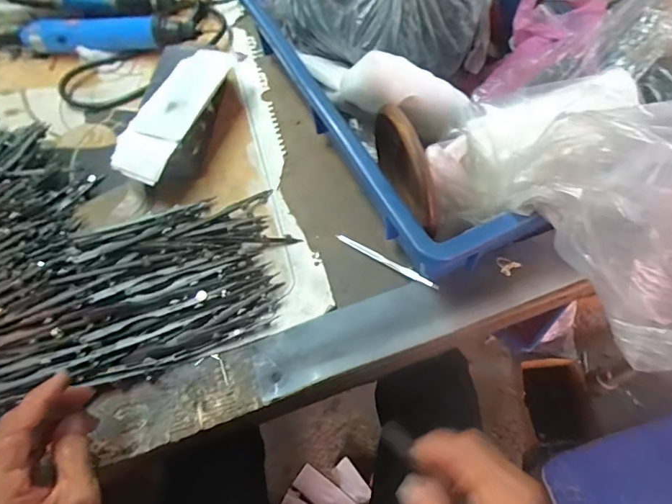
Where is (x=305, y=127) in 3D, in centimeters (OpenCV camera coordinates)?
(-3.2, -13.6, 51.2)

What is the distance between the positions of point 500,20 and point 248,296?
0.418 meters

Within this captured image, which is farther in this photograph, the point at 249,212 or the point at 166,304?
the point at 249,212

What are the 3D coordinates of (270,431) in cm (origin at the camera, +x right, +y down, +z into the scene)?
(-12.9, 35.8, 94.2)

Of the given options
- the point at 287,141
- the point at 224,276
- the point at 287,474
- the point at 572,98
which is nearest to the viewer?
the point at 572,98

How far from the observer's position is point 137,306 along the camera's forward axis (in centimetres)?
38.7

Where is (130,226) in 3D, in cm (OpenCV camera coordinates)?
(-17.4, -2.2, 41.0)

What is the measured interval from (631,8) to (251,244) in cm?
39.5

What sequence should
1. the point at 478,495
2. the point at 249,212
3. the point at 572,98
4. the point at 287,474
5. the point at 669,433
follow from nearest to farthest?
the point at 478,495 → the point at 572,98 → the point at 249,212 → the point at 669,433 → the point at 287,474

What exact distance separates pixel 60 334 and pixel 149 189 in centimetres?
15.7

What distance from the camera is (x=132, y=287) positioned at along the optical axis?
1.277ft

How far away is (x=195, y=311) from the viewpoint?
390mm

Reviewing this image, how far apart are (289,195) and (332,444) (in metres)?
0.649

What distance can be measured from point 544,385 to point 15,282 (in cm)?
103.0

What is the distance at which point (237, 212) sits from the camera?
1.462 ft

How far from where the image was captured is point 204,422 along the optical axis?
365mm

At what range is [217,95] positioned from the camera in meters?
0.519

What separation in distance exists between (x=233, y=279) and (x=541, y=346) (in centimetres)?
82.5

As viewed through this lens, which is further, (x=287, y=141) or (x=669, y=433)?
(x=669, y=433)

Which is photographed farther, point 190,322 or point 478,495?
point 190,322

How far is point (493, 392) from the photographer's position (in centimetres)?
101.2

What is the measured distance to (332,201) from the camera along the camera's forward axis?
459 mm

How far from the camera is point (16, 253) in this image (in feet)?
1.282
